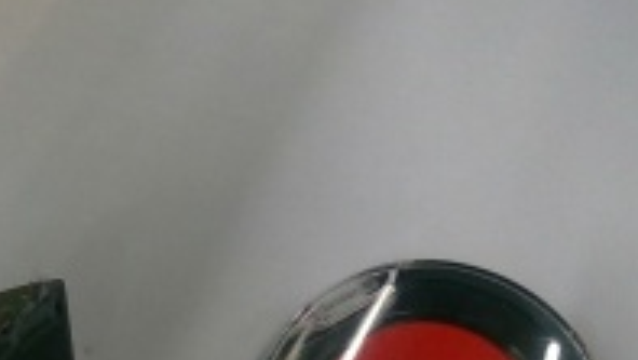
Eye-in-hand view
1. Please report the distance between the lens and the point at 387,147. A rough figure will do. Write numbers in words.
One hundred fifty-four millimetres.
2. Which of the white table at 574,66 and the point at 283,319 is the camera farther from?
The white table at 574,66.
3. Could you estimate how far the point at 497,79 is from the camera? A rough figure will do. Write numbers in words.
One hundred sixty-one millimetres.
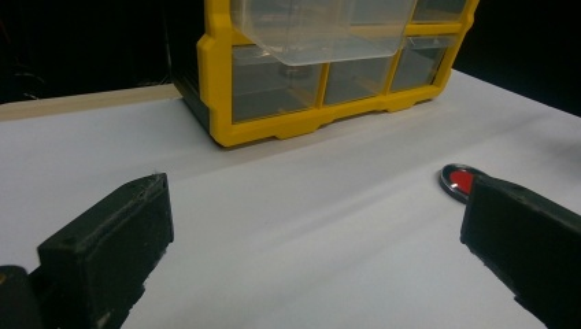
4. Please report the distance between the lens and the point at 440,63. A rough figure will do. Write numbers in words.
Four hundred sixty-nine millimetres.
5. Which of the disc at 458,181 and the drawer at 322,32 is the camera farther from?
The disc.
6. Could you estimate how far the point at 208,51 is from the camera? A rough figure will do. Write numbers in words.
Two hundred forty-two millimetres.
